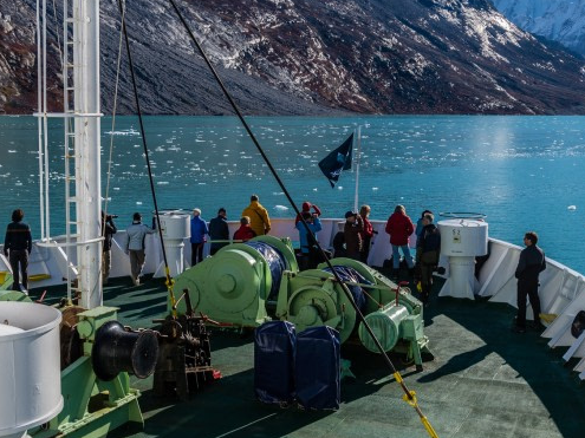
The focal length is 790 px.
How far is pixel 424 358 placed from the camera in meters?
11.8

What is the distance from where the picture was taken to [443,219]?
17536 millimetres

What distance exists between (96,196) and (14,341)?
544cm

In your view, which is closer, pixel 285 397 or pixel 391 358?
pixel 285 397

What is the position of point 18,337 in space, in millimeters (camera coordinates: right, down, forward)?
(-1451, 625, 4327)

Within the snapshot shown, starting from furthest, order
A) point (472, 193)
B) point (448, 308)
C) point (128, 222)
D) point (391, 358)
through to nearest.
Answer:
point (472, 193), point (128, 222), point (448, 308), point (391, 358)

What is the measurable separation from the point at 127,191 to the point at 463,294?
43545mm

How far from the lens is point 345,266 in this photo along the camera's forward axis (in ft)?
40.8

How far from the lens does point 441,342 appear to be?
12564 mm

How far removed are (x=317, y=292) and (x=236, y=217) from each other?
3433cm

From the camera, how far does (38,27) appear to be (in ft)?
32.3

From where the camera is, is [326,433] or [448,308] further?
[448,308]

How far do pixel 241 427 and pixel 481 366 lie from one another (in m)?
3.95

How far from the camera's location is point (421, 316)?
461 inches

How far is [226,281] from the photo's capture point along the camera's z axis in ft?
41.4

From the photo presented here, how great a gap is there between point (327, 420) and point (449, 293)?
20.6 ft

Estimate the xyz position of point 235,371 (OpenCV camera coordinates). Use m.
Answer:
(-0.79, 2.14, 11.30)

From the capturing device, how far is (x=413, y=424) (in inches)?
370

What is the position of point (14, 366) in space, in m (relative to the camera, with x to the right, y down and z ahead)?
(-1.47, 0.78, 4.34)

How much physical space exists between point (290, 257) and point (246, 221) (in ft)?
8.65

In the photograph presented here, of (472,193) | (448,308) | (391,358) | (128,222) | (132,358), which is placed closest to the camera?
(132,358)

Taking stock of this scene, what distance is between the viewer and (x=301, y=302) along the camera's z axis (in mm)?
11510

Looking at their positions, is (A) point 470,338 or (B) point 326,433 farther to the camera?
(A) point 470,338
